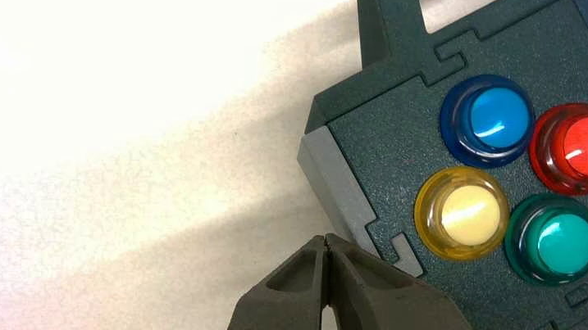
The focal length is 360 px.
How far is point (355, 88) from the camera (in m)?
0.125
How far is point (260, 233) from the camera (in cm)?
21.2
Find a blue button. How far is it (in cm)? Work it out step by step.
Pixel: (499, 114)
Edges: (499, 88), (499, 147)
Apparent size = 147 - 88 = 59 px
Physical size ≈ 2.0 cm
Distance = focal length * physical size / apparent size = 360 * 2.0 / 59 = 12.2 cm
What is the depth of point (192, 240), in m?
0.210
